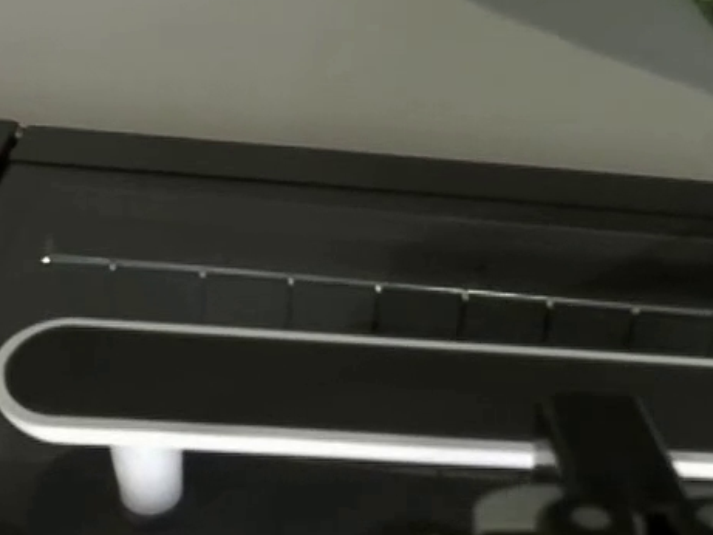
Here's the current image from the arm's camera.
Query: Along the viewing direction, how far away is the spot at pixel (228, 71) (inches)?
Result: Maybe 14.7 inches.
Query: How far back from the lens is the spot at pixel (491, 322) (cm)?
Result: Estimated at 30.1 centimeters.
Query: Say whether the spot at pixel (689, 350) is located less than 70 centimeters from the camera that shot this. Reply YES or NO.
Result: YES.
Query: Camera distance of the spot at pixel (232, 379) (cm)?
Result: 19.5 centimeters.
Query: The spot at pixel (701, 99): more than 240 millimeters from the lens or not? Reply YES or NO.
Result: YES.
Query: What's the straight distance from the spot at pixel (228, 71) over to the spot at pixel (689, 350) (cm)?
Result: Roughly 17.3 centimeters.
